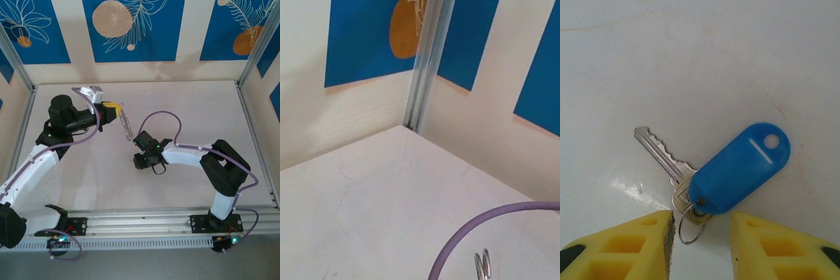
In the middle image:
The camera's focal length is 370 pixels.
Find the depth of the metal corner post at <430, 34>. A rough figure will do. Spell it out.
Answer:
eight hundred forty-five millimetres
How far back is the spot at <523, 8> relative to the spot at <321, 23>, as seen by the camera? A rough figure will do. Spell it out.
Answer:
ninety-six millimetres
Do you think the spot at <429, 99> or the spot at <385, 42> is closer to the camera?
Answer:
the spot at <385, 42>
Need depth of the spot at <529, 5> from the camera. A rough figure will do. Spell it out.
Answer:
seven hundred seventeen millimetres
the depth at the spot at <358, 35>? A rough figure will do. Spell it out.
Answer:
seven hundred two millimetres
